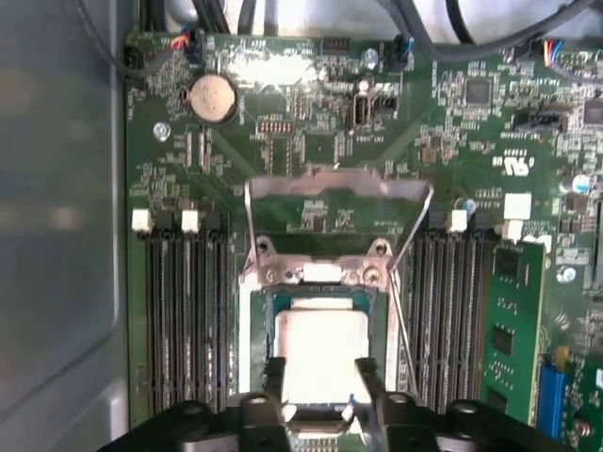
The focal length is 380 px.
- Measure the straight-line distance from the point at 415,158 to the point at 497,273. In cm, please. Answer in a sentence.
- The actual distance between the point at 415,158 and the point at 497,273 is close to 6.4 centimetres.
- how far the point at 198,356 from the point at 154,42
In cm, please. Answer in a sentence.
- The distance of the point at 198,356 from the point at 154,42 is about 14.6 centimetres.
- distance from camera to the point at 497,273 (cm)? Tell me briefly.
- The depth of the point at 497,273 is 16.9 centimetres.
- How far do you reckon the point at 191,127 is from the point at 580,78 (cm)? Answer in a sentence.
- The direct distance between the point at 191,127 and the point at 580,78 works out to 18.2 centimetres.
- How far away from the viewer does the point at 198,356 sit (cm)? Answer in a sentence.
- The range from the camera to the point at 198,356 is 17.7 centimetres.
